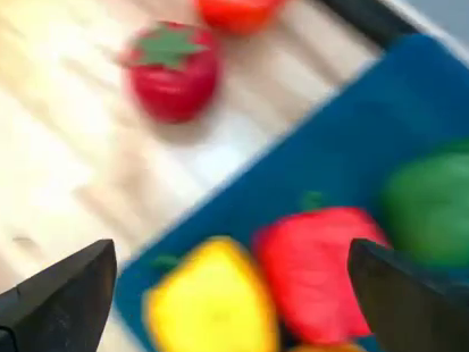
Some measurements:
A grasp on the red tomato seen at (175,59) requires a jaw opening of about 6.0 cm.
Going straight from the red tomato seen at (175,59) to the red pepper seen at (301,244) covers 13.3 cm.
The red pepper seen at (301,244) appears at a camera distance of 20.7 cm.
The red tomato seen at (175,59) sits 22.5 cm from the camera.
